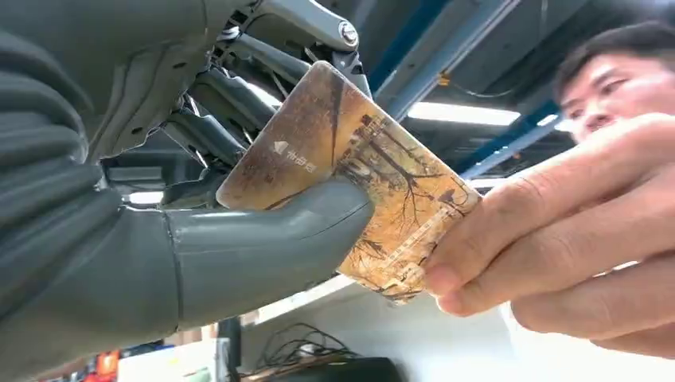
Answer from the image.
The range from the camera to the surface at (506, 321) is 428 millimeters.
